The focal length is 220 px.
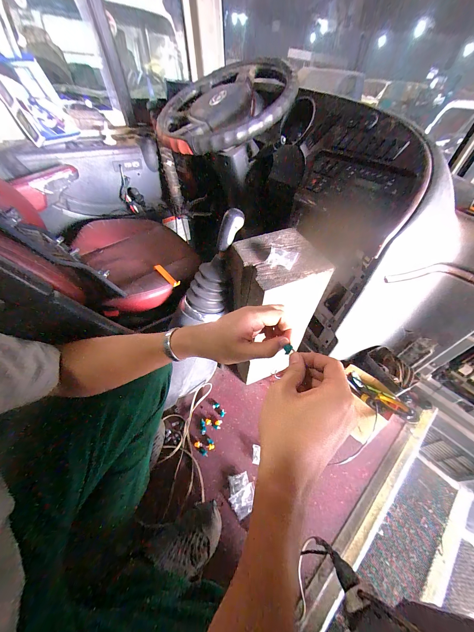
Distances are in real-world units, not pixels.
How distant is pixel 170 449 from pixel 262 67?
1323mm

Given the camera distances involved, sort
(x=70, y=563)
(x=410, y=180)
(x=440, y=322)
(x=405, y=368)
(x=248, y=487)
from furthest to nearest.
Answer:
(x=405, y=368) > (x=440, y=322) > (x=248, y=487) > (x=410, y=180) > (x=70, y=563)

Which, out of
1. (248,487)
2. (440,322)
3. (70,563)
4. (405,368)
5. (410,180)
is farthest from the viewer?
(405,368)

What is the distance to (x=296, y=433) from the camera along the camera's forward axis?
188 mm

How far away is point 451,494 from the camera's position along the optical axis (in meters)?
0.892

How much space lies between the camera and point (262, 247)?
58.7cm

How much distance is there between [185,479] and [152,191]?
4.214 feet

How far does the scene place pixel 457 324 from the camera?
2.225 ft

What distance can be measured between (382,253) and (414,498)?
1016mm

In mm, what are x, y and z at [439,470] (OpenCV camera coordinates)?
(869, 663, 951)

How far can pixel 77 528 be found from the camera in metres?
0.292

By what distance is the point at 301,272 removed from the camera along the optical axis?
527 mm

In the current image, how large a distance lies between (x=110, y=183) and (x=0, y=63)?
41.7 centimetres

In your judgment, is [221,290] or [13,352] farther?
[221,290]

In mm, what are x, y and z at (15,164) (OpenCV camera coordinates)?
(-833, -568, 833)

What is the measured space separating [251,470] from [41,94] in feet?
4.867

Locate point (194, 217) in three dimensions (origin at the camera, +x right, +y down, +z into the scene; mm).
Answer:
(-235, -544, 1228)

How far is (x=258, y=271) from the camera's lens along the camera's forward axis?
0.526 meters

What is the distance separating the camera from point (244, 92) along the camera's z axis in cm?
77.8

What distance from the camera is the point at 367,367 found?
84.9 centimetres

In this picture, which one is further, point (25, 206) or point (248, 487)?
point (25, 206)

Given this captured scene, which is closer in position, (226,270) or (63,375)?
(63,375)

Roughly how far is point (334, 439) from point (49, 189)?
1131 mm
